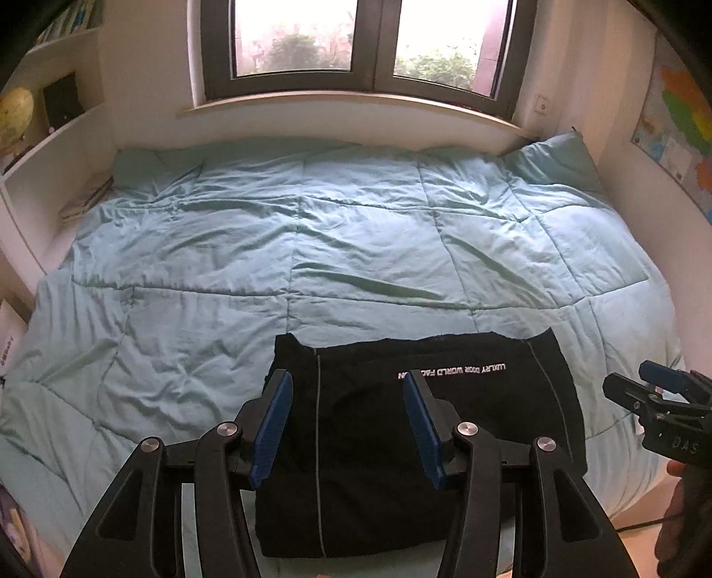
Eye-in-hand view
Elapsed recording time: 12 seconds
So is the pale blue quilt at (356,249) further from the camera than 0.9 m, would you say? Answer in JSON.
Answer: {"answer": false}
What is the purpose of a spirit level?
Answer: A spirit level is used to check whether a surface is perfectly horizontal or vertical.
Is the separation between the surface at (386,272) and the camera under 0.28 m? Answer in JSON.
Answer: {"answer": false}
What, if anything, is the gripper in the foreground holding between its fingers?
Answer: Nothing visible between its fingers
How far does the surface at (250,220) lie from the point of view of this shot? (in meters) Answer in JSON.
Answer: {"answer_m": 0.614}
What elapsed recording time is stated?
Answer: 12 seconds
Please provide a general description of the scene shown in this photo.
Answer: The photo shows a bed with a quilted cover beneath a window, with shelves to the left and a colourful map-like poster on the right wall. A dark piece of fabric with white lettering lies on the bed near the gripper. Part of a second gripper and a hand are visible at the right edge.
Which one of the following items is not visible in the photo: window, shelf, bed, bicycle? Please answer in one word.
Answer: Bicycle
